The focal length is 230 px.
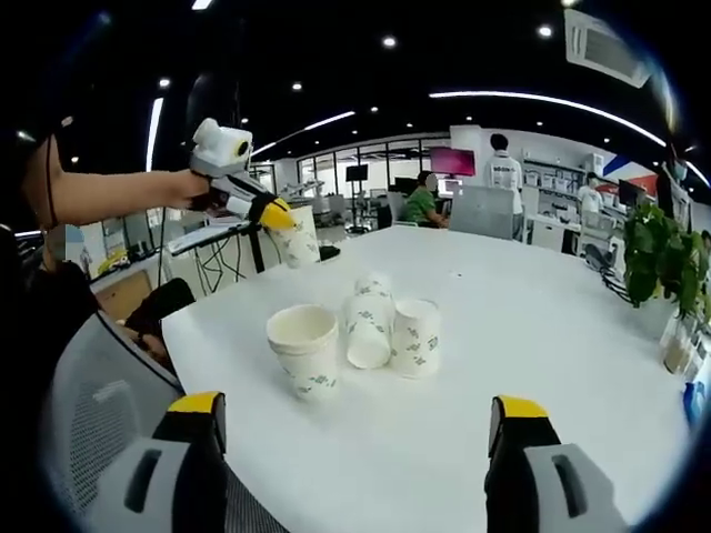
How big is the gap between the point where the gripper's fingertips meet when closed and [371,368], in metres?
0.175

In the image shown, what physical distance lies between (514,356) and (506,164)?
2293 mm

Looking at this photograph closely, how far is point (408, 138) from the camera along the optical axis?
15.480 feet

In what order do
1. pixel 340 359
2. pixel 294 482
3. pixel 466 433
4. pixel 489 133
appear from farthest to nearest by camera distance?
pixel 489 133 → pixel 340 359 → pixel 466 433 → pixel 294 482

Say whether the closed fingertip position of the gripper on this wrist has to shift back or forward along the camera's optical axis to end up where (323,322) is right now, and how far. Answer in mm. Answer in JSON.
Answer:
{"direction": "forward", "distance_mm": 123}

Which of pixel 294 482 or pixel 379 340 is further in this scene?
pixel 379 340

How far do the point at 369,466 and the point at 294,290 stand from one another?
43.4 centimetres

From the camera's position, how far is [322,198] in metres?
4.943

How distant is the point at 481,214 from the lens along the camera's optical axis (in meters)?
1.410

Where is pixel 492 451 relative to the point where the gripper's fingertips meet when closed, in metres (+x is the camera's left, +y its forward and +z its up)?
(-0.044, -0.062, -0.013)

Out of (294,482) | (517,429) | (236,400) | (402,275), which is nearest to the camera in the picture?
(517,429)

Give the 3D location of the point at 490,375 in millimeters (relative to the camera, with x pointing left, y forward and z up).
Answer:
(-178, 257, -120)

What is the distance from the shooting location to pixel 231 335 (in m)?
0.377

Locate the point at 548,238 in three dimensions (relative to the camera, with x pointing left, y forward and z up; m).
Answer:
(-2.190, 1.970, 0.541)

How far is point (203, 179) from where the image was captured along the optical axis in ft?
0.805

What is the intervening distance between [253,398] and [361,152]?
5857 mm

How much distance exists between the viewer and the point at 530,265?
0.625 meters

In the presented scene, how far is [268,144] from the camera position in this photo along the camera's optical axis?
4.787 metres

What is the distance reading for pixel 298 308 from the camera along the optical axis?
0.259 metres

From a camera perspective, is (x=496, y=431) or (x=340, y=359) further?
(x=340, y=359)

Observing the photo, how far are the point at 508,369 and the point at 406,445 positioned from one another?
0.596 ft

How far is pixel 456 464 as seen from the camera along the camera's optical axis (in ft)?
0.516

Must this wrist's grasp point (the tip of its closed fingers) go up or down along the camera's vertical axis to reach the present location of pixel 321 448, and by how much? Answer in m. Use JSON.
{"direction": "down", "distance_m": 0.107}

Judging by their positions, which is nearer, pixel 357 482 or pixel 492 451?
pixel 492 451

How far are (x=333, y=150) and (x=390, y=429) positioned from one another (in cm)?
608.0

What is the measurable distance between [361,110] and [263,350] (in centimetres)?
456.5

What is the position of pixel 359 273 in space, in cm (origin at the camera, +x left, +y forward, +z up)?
(-0.8, 61.6, 3.1)
